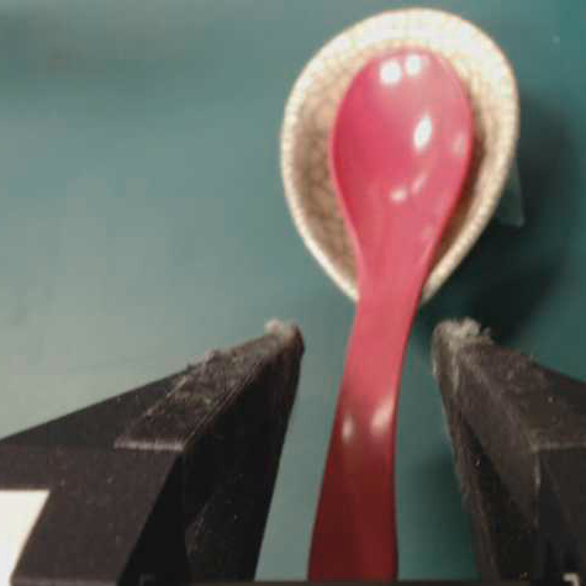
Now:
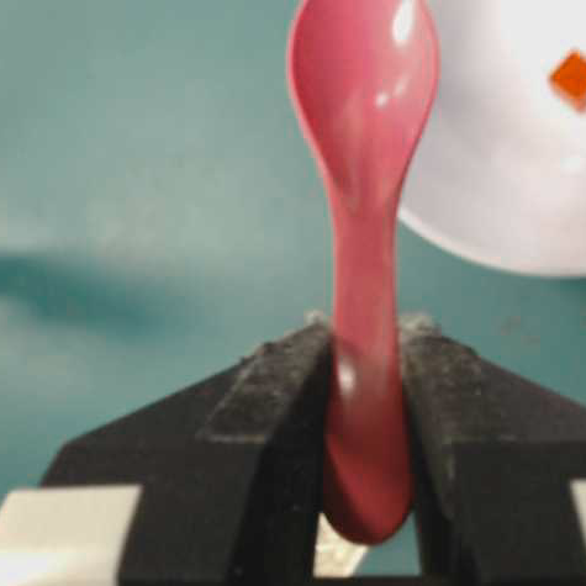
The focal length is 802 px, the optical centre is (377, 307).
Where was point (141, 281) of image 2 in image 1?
[164, 23]
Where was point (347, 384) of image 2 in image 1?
moved
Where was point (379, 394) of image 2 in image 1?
moved
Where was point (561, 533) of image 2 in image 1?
on the gripper
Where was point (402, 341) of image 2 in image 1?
moved
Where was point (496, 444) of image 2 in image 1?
on the gripper
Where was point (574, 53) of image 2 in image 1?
out of view
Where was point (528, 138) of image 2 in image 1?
out of view
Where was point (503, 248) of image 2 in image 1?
out of view
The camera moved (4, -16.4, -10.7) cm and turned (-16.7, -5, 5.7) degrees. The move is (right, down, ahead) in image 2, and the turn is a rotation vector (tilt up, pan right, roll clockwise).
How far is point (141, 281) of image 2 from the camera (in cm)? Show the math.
Match in image 1: (164, 23)
Lens distortion: small
With the camera's turn undone = (164, 23) rotated by (16.7, 5, -5.7) degrees = (167, -244)
Parallax in y = -244 - 281 = -525 px
Pixels from centre = -244 - 307 = -551 px
Depth = (focal length * move down - pixels from centre * move ahead) / parallax = (802 * (-16.4) - (-551) * (-10.7)) / (-525) = (-13152.8 - 5895.7) / (-525) = -19048.5 / (-525) = 36.3 cm
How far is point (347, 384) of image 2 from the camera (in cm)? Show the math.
Match in image 1: it moved, so can't triangulate
Depth by eye ~ 14.8 cm
